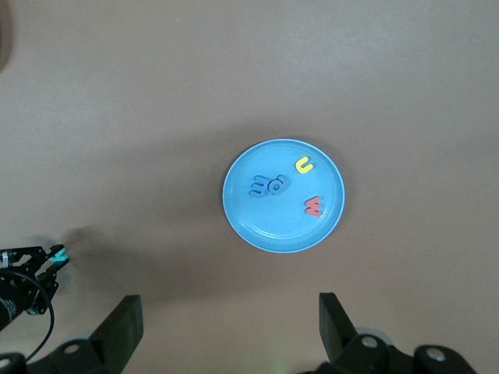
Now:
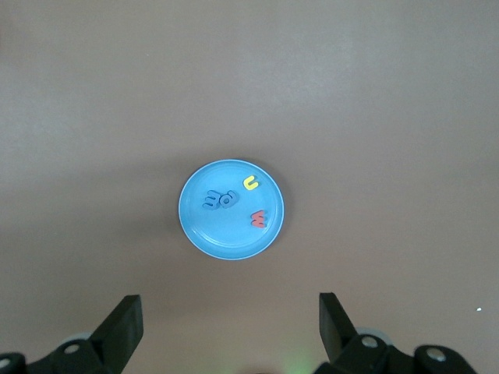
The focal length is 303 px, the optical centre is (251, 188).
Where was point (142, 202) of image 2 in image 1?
[181, 192]
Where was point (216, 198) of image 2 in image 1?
[264, 184]
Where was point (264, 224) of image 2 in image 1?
[320, 212]
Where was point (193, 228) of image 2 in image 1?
[239, 219]
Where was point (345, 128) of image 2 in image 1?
[419, 92]
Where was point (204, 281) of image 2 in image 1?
[253, 276]
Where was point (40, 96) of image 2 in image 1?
[65, 79]
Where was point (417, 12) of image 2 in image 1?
out of view
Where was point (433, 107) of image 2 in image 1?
out of view
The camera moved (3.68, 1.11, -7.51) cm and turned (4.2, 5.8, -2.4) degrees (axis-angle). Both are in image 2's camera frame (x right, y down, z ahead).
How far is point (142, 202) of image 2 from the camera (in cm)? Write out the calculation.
In image 1: (181, 192)
Lens distortion: small
Without the rotation = (181, 192) rotated by (-4.2, -5.8, 2.4) degrees = (147, 211)
Disparity in y = 211 − 202 = 9 px, too small to triangulate
Depth by eye ≈ 59.2 cm
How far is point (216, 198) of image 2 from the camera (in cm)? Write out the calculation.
In image 1: (264, 184)
Lens distortion: small
Without the rotation = (264, 184) rotated by (-4.2, -5.8, 2.4) degrees = (233, 206)
Disparity in x = 233 − 216 = 17 px
Pixels from centre = 233 − 251 = -18 px
Depth = (focal length × move right − pixels from centre × move ahead) ÷ disparity = (303 × 3.68 − (-18) × (-7.51)) ÷ 17 = (1115.04 − 135.18) ÷ 17 = 979.86 ÷ 17 = 57.6 cm
